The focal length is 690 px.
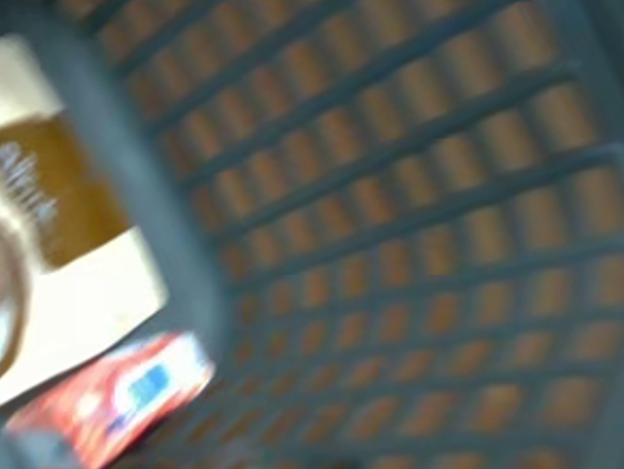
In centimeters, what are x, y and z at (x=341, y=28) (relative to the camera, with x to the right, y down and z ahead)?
(1.3, -9.3, 31.9)

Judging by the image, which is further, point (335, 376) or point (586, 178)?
point (335, 376)

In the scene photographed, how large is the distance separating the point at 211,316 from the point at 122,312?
6.0 cm

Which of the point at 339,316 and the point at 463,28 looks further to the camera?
the point at 339,316

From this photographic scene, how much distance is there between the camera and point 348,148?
0.338 metres

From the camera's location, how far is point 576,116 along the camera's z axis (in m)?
0.282

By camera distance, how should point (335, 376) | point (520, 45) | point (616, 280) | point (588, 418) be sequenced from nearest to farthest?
point (588, 418) → point (616, 280) → point (520, 45) → point (335, 376)

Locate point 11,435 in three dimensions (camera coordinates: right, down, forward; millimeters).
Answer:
(-123, 82, 268)

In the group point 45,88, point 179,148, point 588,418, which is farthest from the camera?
point 179,148

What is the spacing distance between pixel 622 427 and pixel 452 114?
0.159m

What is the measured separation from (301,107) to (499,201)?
0.105 meters

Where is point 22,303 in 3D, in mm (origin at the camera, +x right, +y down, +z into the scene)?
(-124, 30, 284)

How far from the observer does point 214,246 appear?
386 millimetres

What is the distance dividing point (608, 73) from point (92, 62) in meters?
0.254

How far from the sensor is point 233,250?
1.257ft

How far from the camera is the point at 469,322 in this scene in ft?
0.962

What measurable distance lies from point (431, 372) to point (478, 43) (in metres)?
0.135

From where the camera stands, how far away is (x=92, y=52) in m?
0.374

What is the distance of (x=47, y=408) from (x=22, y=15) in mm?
204

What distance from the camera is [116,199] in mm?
347

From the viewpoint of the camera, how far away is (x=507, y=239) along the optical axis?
30.4 cm

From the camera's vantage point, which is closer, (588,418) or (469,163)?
(588,418)

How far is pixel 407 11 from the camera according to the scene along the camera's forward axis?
0.302 metres
